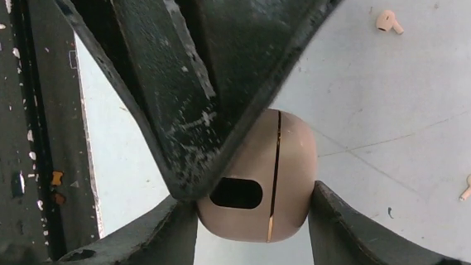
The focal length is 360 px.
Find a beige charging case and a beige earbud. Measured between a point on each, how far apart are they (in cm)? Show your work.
Beige charging case: pixel (255, 208), depth ≈ 12.7 cm
Beige earbud: pixel (386, 23), depth ≈ 31.6 cm
Difference in the image plane ≈ 17.5 cm
Depth difference = 31.6 − 12.7 = 18.9 cm
Straight-line distance = √(difference in the image plane² + depth difference²) = √(17.5² + 18.9²) = 25.8 cm
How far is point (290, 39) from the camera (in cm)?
7.6
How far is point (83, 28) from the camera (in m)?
0.080
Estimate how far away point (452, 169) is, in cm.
36.2
